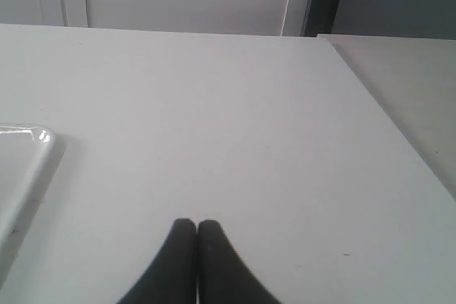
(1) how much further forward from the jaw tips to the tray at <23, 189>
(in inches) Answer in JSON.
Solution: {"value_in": 9.5}
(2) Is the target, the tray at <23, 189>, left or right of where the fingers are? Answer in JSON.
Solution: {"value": "left"}
